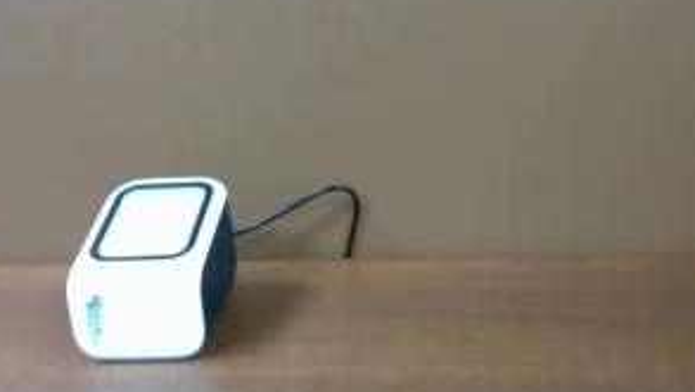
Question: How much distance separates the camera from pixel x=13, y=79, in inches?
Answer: Looks like 26.0 inches.

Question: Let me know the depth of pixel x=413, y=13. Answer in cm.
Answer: 57.4 centimetres.

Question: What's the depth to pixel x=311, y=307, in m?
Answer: I'd estimate 0.573 metres.

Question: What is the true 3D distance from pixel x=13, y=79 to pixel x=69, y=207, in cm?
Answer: Roughly 11.0 centimetres.

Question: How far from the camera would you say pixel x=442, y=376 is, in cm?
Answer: Estimated at 46.4 centimetres.

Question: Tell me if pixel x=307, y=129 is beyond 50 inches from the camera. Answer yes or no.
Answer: no

